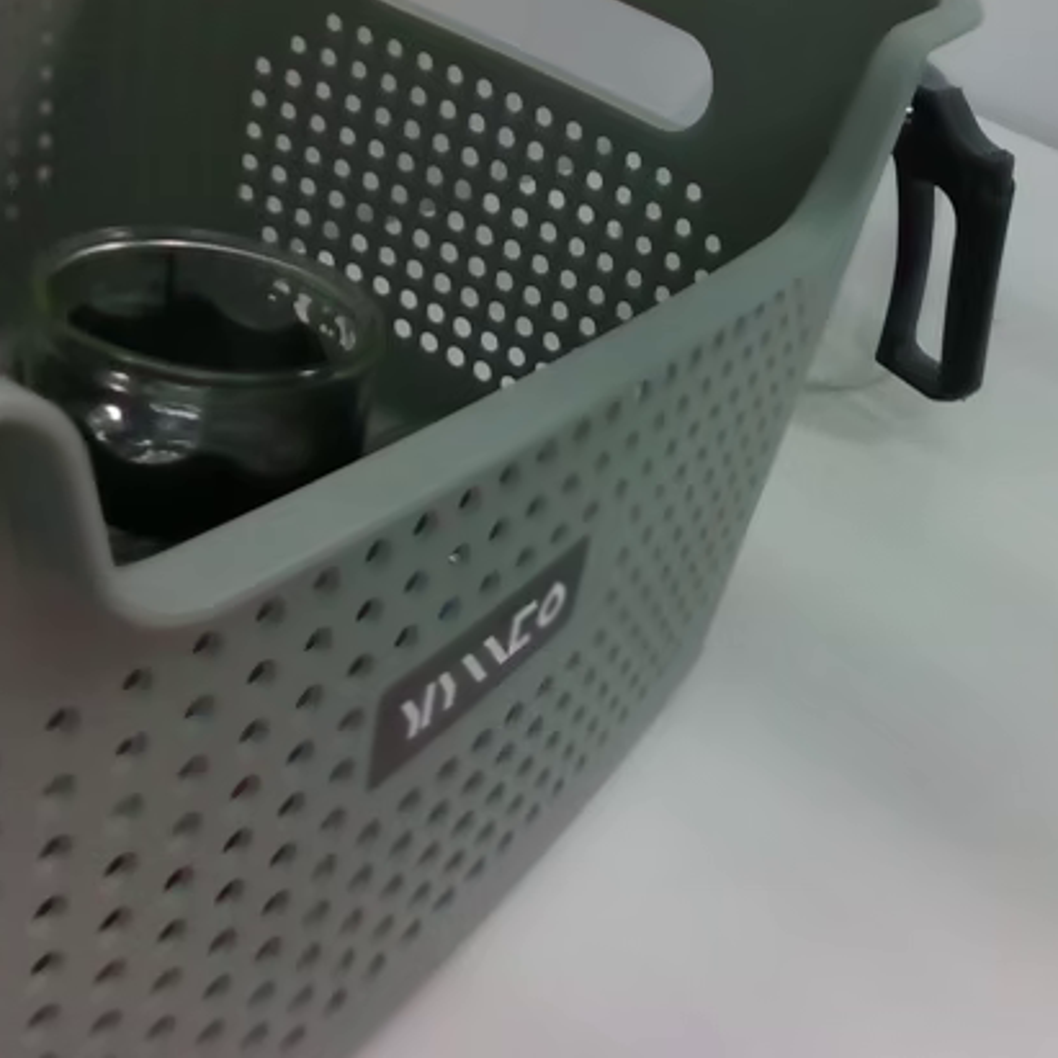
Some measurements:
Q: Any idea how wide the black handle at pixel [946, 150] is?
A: Probably around 1.6 in.
